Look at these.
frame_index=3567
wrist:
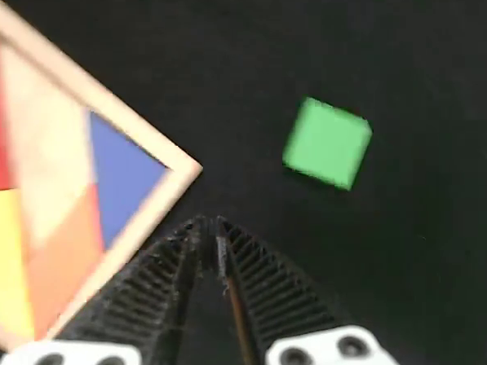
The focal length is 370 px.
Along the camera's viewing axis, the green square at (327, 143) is 0.192 m out.
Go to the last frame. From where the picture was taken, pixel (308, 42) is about 0.200 m away.
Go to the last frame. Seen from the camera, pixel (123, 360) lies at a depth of 0.072 m.
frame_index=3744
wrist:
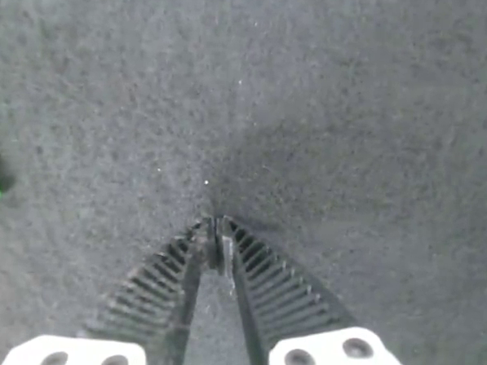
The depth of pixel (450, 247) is 0.131 m.
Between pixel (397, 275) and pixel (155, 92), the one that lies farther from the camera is pixel (397, 275).
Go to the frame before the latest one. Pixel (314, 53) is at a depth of 0.201 m.
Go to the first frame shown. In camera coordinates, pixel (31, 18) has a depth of 0.174 m.
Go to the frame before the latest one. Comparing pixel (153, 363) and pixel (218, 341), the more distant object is pixel (218, 341).
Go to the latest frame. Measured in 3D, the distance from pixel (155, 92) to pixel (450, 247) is 0.112 m.
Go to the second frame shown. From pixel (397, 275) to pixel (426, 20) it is 0.084 m.
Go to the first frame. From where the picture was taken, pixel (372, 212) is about 0.208 m away.
